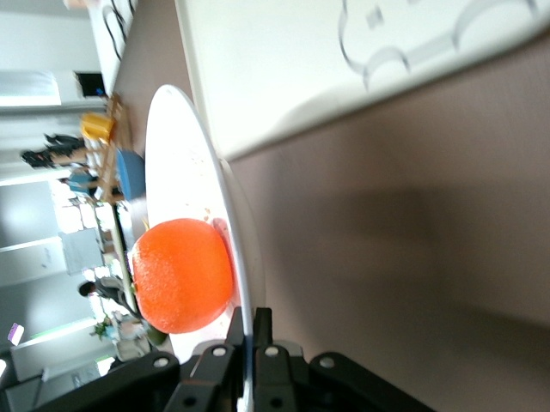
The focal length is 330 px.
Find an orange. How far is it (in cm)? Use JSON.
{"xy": [180, 259], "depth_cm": 19.3}
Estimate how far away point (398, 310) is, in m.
0.218
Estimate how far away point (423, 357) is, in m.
0.207
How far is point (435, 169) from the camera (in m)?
0.177
